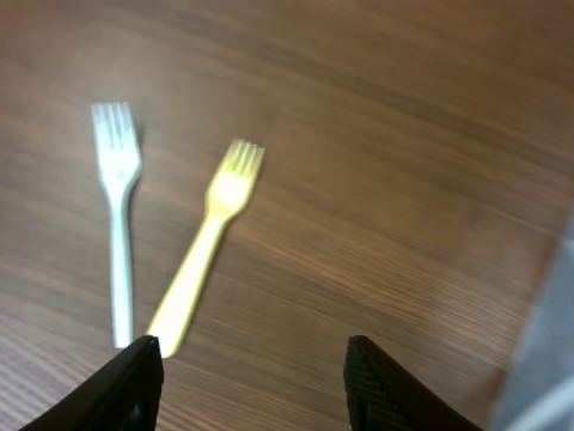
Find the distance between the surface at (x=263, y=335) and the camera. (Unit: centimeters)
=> 27
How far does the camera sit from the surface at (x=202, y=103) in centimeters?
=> 28
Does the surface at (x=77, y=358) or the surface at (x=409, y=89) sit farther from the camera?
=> surface at (x=409, y=89)
